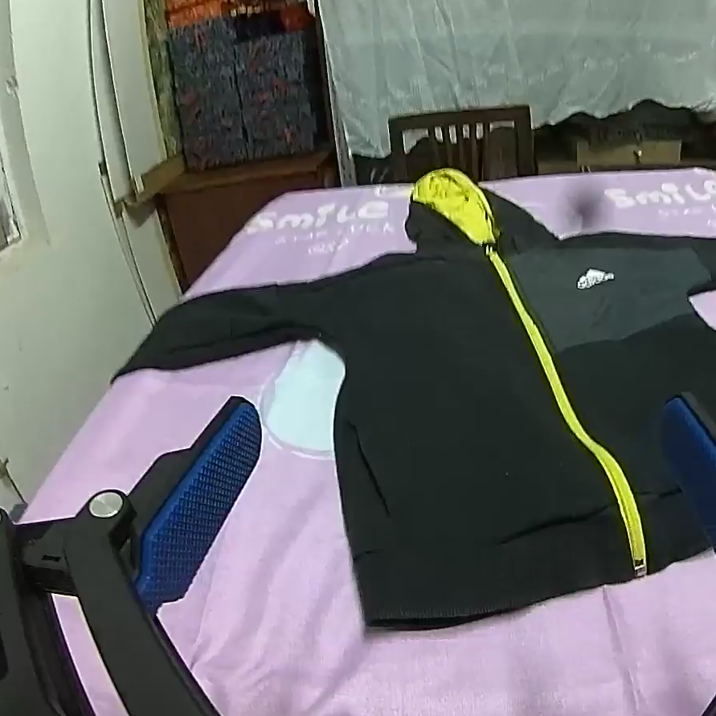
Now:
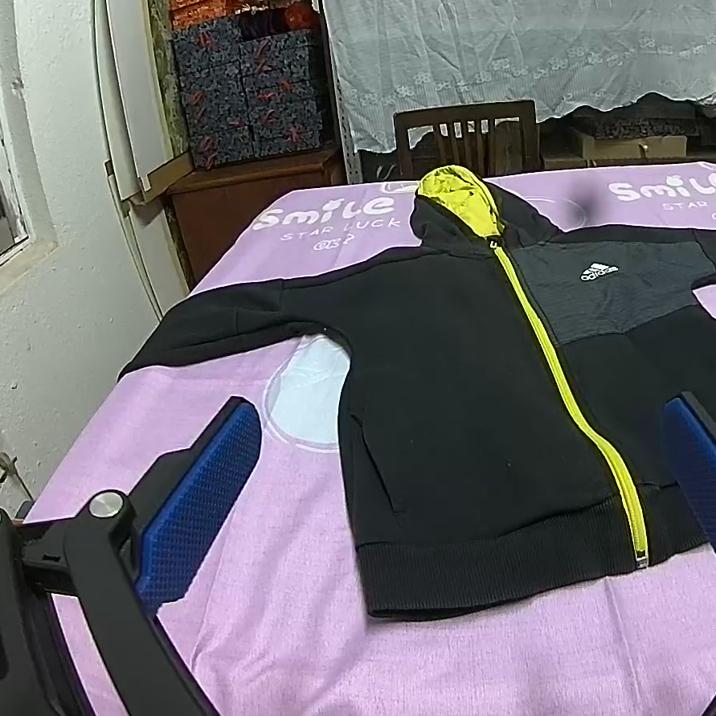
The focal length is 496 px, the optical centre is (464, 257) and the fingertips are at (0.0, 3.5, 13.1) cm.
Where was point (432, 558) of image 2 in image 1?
[430, 570]
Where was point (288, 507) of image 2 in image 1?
[284, 514]
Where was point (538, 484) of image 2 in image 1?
[535, 492]
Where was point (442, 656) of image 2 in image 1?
[441, 665]
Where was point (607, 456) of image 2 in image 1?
[605, 464]
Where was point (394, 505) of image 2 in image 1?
[391, 513]
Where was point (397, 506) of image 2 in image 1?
[394, 514]
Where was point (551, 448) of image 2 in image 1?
[548, 456]
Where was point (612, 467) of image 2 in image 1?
[610, 475]
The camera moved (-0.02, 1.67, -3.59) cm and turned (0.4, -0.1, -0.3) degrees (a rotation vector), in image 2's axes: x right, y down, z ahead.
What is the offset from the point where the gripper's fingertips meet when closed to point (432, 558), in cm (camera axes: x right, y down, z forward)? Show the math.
Match in image 1: (430, 570)
Lens distortion: too large to triangulate
Depth ≈ 24.6 cm
Right of the camera ≈ -1.8 cm
Down from the camera ≈ 17.2 cm
Offset = (right, down, depth) − fingertips = (-1.8, 17.2, 24.6) − (0.0, 3.5, 13.1) = (-1.8, 13.7, 11.5) cm
Would closing now pinch that exact spot? no
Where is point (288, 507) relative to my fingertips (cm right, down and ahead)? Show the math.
Match in image 1: (284, 514)
Lens distortion: too large to triangulate
Depth ≈ 29.8 cm
Right of the camera ≈ -12.2 cm
Down from the camera ≈ 17.4 cm
Offset = (right, down, depth) − fingertips = (-12.2, 17.4, 29.8) − (0.0, 3.5, 13.1) = (-12.2, 13.9, 16.7) cm
Would closing now pinch that exact spot? no
